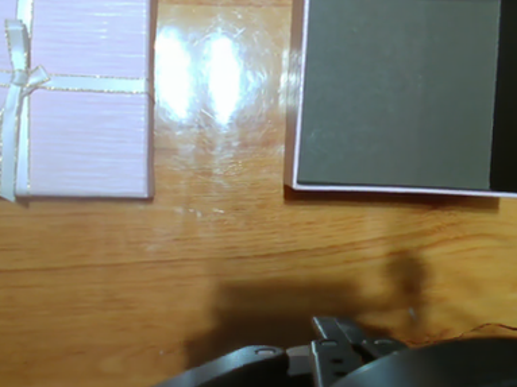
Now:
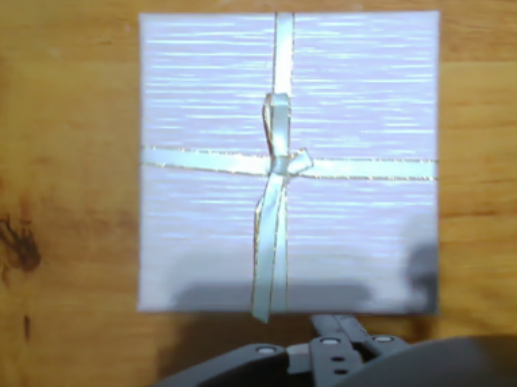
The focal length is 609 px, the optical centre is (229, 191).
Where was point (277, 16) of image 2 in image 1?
out of view
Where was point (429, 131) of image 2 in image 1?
[142, 55]
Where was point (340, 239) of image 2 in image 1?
[71, 139]
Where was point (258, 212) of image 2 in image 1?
[0, 114]
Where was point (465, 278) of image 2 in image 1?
[187, 176]
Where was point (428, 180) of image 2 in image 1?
[141, 94]
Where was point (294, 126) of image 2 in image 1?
[35, 48]
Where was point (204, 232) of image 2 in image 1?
out of view
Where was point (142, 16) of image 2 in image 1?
out of view
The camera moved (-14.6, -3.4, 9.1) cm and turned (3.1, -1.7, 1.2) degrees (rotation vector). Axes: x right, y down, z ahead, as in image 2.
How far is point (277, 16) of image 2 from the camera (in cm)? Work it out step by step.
Same point in image 1: out of view, so can't triangulate
Depth: about 30.6 cm
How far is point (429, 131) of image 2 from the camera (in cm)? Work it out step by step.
Same point in image 1: (142, 55)
Lens distortion: small
Corrected for the turn = (142, 55) rotated by (-3.1, 1.7, -1.2) degrees = (159, 91)
Parallax in x = 159 - 429 = -270 px
Pixels from centre = 159 - 229 = -70 px
Depth = (focal length * move right - pixels from centre * move ahead) / parallax = (609 * (-14.6) - (-70) * 9.1) / (-270) = (-8891.4 - (-637)) / (-270) = -8254.4 / (-270) = 30.6 cm
